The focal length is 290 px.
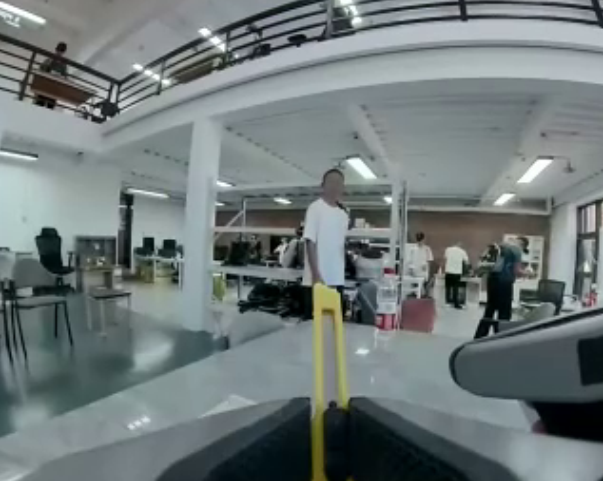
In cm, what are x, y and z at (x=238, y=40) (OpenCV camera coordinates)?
(-79.9, -246.3, 318.7)

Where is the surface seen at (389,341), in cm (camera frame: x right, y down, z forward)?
(26.9, 31.2, 82.9)

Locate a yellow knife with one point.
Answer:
[330, 375]

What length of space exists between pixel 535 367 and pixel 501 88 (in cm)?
260.3

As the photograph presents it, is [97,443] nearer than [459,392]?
Yes

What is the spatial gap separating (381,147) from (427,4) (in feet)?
6.445

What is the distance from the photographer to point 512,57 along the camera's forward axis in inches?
64.99

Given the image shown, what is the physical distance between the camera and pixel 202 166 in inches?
118.12

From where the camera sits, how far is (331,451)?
0.095 meters

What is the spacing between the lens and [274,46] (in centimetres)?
298.7

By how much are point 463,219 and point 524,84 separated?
315.3 cm

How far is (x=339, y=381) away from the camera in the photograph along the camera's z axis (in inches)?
4.43

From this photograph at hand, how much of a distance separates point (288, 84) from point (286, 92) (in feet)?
0.255

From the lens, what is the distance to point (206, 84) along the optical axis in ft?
9.556

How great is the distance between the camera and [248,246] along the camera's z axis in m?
3.384

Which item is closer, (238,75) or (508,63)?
(508,63)

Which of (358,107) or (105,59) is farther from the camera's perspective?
(105,59)

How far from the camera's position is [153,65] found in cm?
381.5
